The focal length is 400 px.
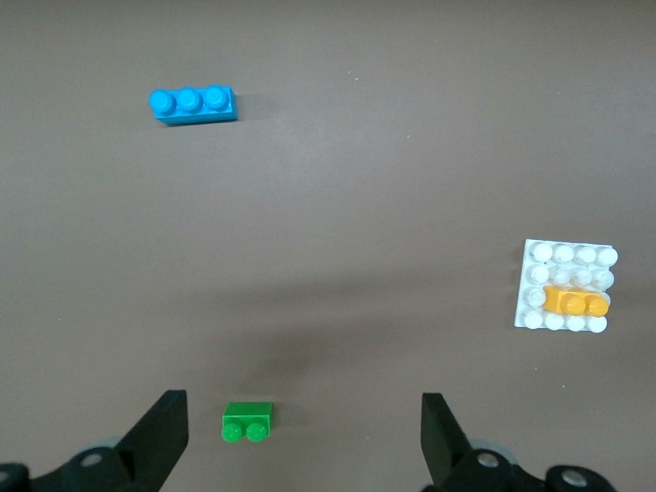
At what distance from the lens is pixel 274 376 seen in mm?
560

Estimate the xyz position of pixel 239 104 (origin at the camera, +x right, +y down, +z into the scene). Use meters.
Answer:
(-0.119, -0.190, 0.515)

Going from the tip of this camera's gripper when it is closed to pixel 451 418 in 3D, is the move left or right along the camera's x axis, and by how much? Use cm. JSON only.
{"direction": "right", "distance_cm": 5.2}

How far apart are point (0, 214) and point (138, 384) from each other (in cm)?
28.9

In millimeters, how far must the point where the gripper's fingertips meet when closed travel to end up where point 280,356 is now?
407

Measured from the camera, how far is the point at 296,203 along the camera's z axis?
0.534 metres

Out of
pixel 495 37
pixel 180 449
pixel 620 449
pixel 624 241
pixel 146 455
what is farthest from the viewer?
pixel 620 449

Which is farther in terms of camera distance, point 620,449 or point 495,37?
point 620,449

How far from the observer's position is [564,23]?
20.57 inches

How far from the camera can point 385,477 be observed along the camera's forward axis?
588 mm

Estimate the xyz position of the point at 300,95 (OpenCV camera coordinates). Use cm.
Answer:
(-4.0, -20.2, 51.7)

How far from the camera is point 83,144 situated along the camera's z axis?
1.674ft

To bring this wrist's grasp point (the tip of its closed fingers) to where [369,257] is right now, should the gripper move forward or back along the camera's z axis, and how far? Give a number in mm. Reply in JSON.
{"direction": "forward", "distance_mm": 384}

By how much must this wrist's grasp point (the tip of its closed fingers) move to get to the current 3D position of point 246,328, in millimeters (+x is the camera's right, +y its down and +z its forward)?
(-107, 46, 386)

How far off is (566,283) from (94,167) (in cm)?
65.2

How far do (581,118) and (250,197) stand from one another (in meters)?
0.464

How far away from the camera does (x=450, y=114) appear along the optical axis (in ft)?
1.740

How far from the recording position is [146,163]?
518 millimetres

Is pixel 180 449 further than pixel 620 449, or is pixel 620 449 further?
pixel 620 449

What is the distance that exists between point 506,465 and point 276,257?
1.508ft

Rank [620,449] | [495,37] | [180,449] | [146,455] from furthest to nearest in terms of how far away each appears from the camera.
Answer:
[620,449] → [495,37] → [180,449] → [146,455]

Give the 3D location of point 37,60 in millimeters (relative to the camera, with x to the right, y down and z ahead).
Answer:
(-369, -238, 495)

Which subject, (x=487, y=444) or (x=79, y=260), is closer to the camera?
(x=79, y=260)

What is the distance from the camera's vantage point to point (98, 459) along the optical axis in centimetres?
10.5

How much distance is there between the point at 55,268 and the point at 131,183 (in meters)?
0.154

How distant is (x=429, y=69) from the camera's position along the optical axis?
0.522 metres

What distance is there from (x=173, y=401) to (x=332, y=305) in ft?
1.376
